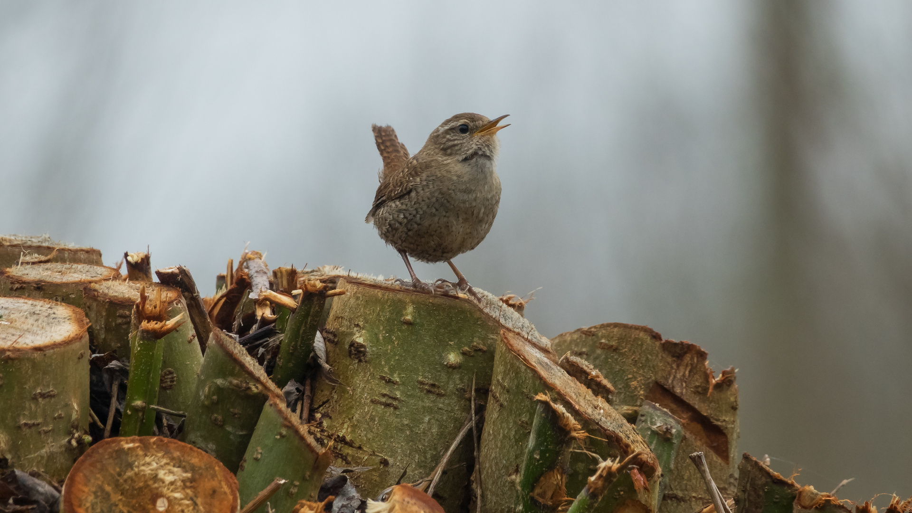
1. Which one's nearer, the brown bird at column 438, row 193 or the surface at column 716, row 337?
The brown bird at column 438, row 193.
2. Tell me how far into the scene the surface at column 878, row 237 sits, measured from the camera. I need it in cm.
Approximately 42.5 cm.
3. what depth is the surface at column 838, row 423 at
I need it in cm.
Approximately 44.2 cm.
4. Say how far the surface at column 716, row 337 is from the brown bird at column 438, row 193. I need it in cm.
Approximately 24.6 cm.
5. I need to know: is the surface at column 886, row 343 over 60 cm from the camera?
Nope.
